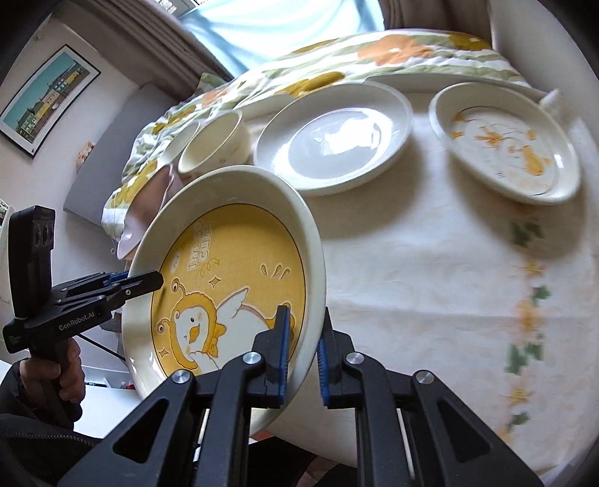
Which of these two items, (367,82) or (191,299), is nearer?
(191,299)

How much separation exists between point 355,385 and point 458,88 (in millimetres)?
297

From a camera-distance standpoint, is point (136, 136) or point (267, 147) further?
point (136, 136)

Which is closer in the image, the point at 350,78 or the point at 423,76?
the point at 423,76

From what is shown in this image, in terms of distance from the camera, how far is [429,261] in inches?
6.02

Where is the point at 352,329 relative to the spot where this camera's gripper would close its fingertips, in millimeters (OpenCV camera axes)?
(39, 21, 35)

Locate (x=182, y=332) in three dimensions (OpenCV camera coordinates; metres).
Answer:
(-0.083, 0.055, 0.141)

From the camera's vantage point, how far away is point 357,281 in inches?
6.97

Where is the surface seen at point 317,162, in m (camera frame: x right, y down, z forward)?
(0.020, -0.100, 0.239)

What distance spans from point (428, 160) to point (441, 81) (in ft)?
0.464

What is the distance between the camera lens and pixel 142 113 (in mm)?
1107

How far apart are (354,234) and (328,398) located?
148mm

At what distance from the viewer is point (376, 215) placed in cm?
18.7

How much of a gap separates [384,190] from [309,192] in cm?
6.8

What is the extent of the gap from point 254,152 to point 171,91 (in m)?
1.764

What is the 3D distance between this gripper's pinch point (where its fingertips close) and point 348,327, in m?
0.055

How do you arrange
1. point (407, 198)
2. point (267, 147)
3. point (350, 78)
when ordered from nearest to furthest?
point (407, 198) → point (267, 147) → point (350, 78)

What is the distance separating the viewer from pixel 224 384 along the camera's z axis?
0.202 ft

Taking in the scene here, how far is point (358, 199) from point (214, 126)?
0.866 ft

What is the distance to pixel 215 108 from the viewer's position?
925 mm

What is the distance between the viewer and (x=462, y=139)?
166 millimetres

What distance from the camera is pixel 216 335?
0.132m

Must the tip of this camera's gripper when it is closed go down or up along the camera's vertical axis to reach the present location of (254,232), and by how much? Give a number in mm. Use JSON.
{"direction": "up", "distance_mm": 50}

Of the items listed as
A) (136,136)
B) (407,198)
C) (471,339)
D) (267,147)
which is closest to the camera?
(471,339)

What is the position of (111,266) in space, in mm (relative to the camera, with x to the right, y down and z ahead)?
(-1097, 73, 1014)

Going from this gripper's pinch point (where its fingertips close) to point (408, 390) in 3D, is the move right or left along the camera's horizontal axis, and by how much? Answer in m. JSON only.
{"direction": "right", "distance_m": 0.035}

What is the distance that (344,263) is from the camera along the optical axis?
0.616 feet
